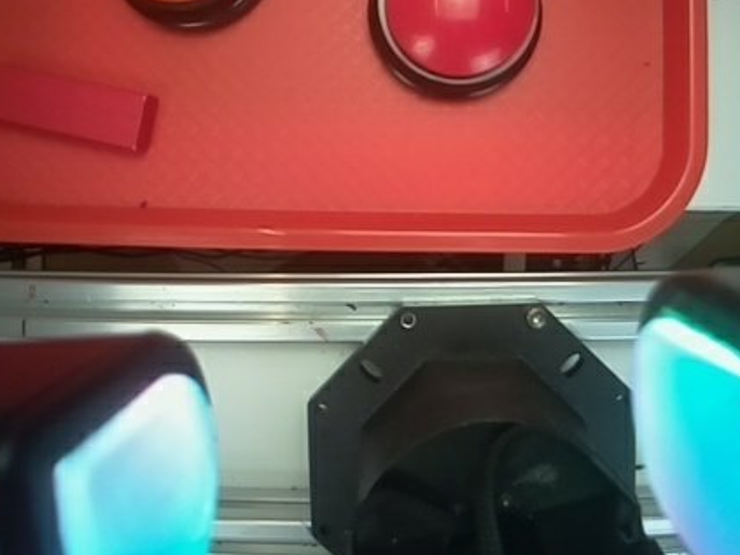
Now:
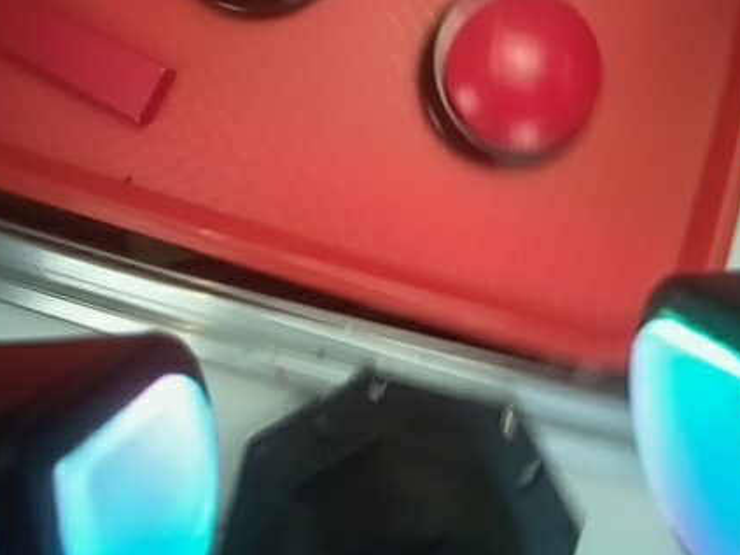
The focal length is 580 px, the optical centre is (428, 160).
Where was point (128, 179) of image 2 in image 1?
[143, 204]
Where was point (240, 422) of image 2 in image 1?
[299, 384]
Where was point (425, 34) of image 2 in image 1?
out of view
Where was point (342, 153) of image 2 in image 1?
[324, 127]
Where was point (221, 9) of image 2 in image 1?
[181, 30]
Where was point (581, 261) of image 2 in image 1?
[571, 166]
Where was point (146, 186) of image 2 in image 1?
[161, 205]
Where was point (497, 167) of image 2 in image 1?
[467, 99]
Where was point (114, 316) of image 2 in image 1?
[164, 326]
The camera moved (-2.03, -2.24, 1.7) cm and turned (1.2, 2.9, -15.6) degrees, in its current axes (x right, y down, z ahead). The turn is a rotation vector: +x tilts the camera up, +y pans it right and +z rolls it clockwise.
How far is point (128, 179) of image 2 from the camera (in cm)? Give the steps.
Same point in image 1: (143, 204)
Lens distortion: small
Corrected for the turn = (143, 204) rotated by (-1.2, -2.9, 15.6) degrees = (103, 133)
Shift in y = 133 - 179 = -46 px
Pixels from centre = 133 - 160 = -27 px
Depth = (focal length × move down - pixels from centre × move ahead) / shift = (580 × (-2.24) - (-27) × 1.7) / (-46) = (-1299.2 - (-45.9)) / (-46) = -1253.3 / (-46) = 27.2 cm
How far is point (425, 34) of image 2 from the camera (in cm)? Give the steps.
Same point in image 1: out of view, so can't triangulate
Estimated depth ≈ 27.5 cm
